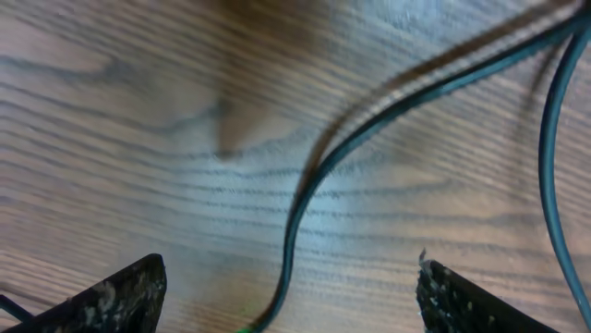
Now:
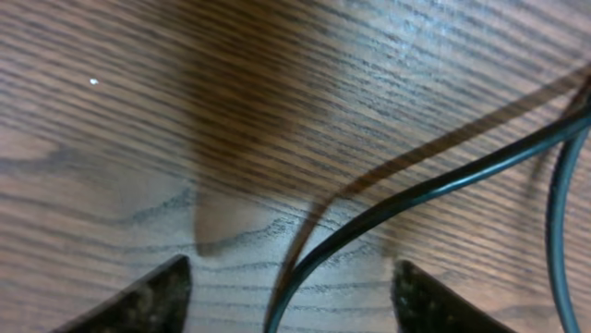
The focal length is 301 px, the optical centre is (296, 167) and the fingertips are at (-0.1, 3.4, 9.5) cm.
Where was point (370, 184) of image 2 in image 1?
[384, 95]
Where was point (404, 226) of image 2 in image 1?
[413, 136]
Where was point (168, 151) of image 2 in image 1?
[206, 64]
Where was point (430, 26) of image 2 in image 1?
out of view
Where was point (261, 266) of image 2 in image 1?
[285, 173]
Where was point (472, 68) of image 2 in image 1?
out of view
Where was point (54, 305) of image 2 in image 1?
[111, 205]
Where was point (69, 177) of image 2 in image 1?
[122, 88]
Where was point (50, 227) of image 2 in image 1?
[106, 134]
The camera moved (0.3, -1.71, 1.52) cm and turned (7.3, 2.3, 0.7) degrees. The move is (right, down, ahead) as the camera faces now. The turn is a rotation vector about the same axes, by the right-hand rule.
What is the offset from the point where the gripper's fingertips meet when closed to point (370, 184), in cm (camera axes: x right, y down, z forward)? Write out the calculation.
Match in image 1: (384, 95)
Lens distortion: small
With the camera's turn undone = (384, 95) rotated by (-7.3, -2.3, -0.7) degrees = (369, 134)
Parallax in y = 134 − 184 = -50 px
Pixels from centre = 134 − 167 = -33 px
Depth = (focal length × move down − pixels from centre × move ahead) ÷ parallax = (301 × (-1.71) − (-33) × 1.52) ÷ (-50) = (-514.71 − (-50.16)) ÷ (-50) = -464.55 ÷ (-50) = 9.3 cm
Right of the camera = (x − centre x) × depth ÷ focal length = (370 − 296) × 9.3 ÷ 301 = 2.3 cm
Down from the camera = (y − centre y) × depth ÷ focal length = (184 − 167) × 9.3 ÷ 301 = 0.5 cm
From the fingertips = (right, down, depth) − fingertips = (2.3, 0.5, 9.3) − (-0.1, 3.4, 9.5) = (2.4, -2.9, -0.2) cm
Would closing now pinch that exact spot? no
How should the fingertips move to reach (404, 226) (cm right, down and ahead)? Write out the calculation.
Match in image 1: (413, 136)
Lens distortion: small
With the camera's turn undone = (413, 136) rotated by (-7.3, -2.3, -0.7) degrees = (399, 173)
Parallax in y = 173 − 226 = -53 px
Pixels from centre = 173 − 167 = 6 px
Depth = (focal length × move down − pixels from centre × move ahead) ÷ parallax = (301 × (-1.71) − 6 × 1.52) ÷ (-53) = (-514.71 − 9.12) ÷ (-53) = -523.83 ÷ (-53) = 9.9 cm
Right of the camera = (x − centre x) × depth ÷ focal length = (404 − 296) × 9.9 ÷ 301 = 3.6 cm
Down from the camera = (y − centre y) × depth ÷ focal length = (226 − 167) × 9.9 ÷ 301 = 1.9 cm
From the fingertips = (right, down, depth) − fingertips = (3.6, 1.9, 9.9) − (-0.1, 3.4, 9.5) = (3.7, -1.5, 0.4) cm
Would closing now pinch that exact spot? maybe
